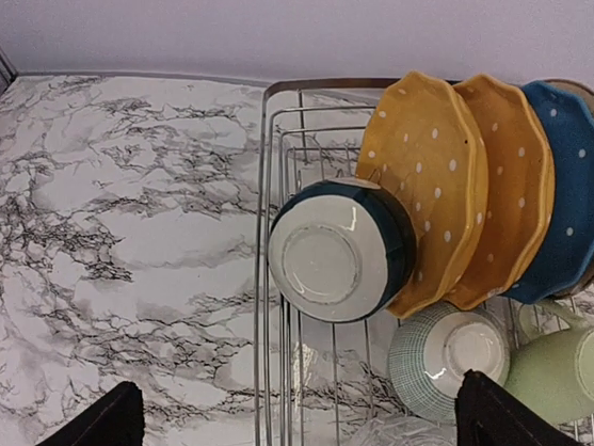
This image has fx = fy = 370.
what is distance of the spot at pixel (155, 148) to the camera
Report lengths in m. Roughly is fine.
0.46 m
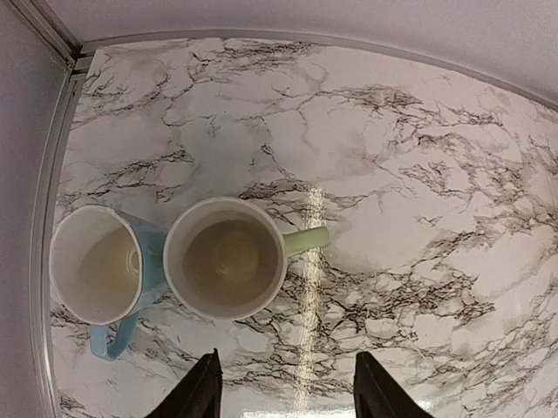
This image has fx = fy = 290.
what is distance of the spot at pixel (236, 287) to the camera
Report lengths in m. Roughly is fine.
0.27 m
